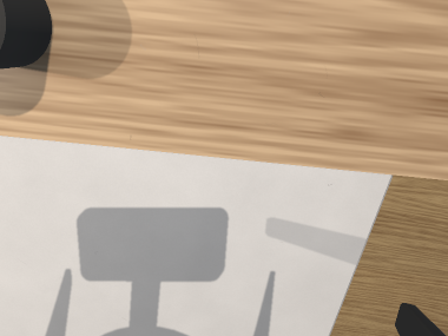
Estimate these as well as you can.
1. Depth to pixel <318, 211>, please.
~7.4 inches.
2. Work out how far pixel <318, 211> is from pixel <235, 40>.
~3.6 inches.
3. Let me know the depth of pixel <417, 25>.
~6.5 inches.
